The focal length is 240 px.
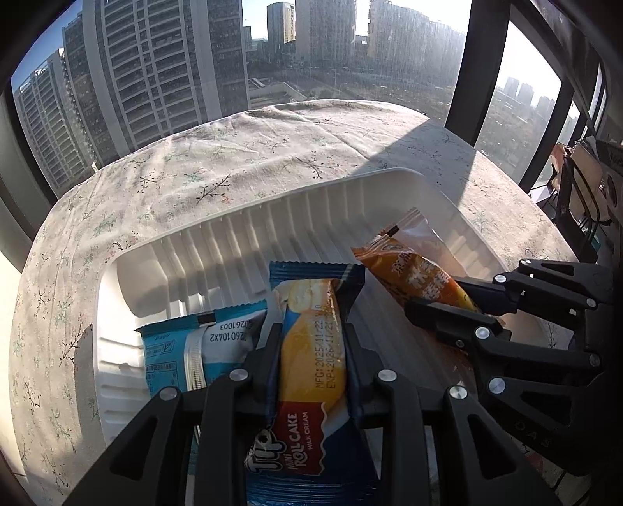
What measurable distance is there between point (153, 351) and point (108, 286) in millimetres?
77

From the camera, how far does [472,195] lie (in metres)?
0.22

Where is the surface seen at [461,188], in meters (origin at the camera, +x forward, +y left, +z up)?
(0.230, -0.176, 0.097)

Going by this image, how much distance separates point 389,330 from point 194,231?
5.66 inches

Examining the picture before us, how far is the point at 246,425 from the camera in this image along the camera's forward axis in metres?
0.07

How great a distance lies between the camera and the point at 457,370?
0.398ft

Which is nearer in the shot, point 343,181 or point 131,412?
point 131,412

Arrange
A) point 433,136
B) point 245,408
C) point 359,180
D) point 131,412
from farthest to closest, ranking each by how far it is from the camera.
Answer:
point 433,136
point 359,180
point 131,412
point 245,408

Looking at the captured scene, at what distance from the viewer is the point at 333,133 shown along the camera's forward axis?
0.29 m

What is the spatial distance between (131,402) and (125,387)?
0.01 m

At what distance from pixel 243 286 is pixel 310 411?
0.10 meters

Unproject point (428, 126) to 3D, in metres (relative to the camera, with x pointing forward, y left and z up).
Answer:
(0.341, -0.212, 0.263)

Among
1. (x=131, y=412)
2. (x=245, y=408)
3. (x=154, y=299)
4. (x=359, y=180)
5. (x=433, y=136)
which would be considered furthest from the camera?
(x=433, y=136)

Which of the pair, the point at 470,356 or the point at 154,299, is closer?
the point at 470,356

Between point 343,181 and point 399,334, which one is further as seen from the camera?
point 343,181

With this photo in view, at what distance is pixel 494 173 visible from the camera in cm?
26.7

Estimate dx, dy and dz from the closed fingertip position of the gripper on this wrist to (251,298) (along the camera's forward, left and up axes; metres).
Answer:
(0.021, 0.039, 0.016)

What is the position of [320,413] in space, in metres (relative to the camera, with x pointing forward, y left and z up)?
(0.076, -0.003, -0.053)

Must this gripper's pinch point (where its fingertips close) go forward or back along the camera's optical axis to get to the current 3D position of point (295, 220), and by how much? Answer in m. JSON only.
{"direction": "forward", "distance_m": 0.043}

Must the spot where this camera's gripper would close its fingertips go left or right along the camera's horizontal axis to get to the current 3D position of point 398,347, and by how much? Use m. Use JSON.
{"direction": "right", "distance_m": 0.053}

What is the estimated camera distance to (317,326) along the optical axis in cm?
10.1

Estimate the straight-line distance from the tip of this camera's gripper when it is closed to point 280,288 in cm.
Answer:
3.0

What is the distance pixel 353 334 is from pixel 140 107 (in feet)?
1.66

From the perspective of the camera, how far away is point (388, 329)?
5.49 inches

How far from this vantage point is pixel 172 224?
191 millimetres

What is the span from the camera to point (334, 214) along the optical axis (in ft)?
0.60
